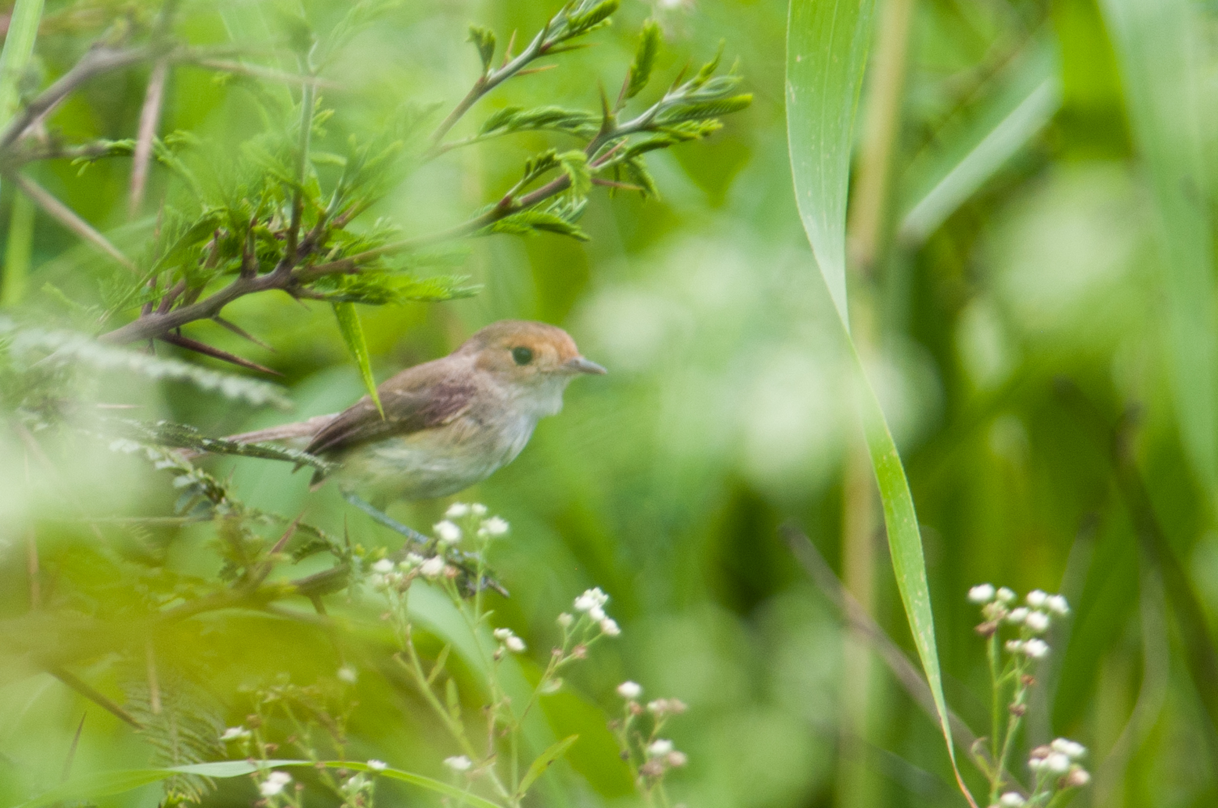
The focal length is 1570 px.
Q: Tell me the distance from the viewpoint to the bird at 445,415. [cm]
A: 40.1 centimetres
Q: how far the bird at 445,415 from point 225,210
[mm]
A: 130 millimetres
